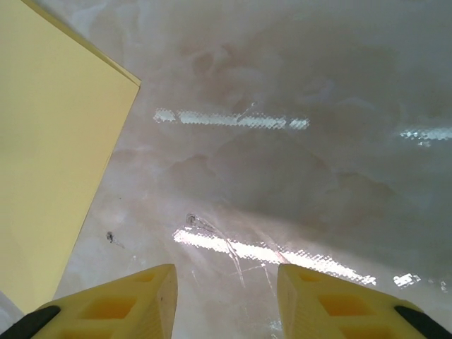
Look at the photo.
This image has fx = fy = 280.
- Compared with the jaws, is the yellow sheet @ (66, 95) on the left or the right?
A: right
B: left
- B
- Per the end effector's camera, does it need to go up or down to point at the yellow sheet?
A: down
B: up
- B
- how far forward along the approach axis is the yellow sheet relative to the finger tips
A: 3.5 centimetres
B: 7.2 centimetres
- B
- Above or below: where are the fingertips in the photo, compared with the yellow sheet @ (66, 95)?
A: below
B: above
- A
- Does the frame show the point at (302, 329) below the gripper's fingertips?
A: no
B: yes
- B
